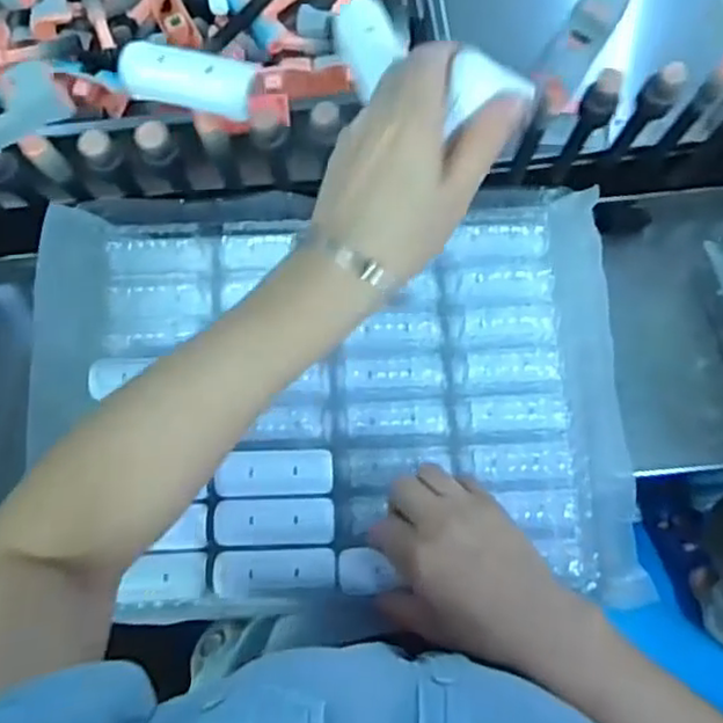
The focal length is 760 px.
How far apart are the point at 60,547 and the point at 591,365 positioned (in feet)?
1.15

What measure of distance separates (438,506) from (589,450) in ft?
0.46

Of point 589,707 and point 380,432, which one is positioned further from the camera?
point 380,432

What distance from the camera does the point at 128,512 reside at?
0.36 m

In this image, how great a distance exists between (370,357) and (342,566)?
0.14m

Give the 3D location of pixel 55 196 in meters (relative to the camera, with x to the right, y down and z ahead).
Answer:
(-0.233, -0.125, 0.573)

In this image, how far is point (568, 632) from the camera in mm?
400

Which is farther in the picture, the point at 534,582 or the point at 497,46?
the point at 497,46

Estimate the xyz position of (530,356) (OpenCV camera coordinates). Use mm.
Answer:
(117, -4, 534)

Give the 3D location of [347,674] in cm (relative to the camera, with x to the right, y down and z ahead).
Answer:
(-0.6, 13.6, 33.6)

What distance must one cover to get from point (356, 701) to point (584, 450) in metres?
0.27

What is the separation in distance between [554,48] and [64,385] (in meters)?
0.88

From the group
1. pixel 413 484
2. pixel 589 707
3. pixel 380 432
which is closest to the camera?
pixel 589 707

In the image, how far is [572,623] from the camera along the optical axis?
1.323 feet

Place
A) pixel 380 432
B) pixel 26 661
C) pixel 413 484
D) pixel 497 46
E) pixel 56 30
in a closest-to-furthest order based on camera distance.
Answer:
pixel 26 661
pixel 413 484
pixel 380 432
pixel 56 30
pixel 497 46

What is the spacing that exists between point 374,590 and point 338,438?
106 millimetres

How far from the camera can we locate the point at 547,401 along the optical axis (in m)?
0.53

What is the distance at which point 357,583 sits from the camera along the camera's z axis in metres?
0.47

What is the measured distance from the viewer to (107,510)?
35.9 centimetres

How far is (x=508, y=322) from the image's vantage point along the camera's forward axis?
1.772 ft

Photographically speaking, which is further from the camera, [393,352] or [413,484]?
[393,352]

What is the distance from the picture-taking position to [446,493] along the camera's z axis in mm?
446

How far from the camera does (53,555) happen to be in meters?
0.35
